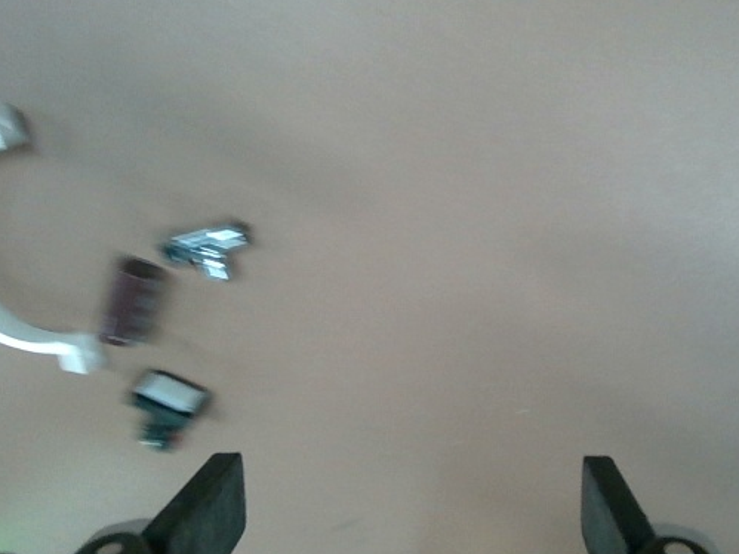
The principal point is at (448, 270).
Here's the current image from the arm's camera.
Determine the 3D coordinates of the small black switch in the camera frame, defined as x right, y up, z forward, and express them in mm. -211, -101, 429
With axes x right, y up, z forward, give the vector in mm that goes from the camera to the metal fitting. -172, 16, 406
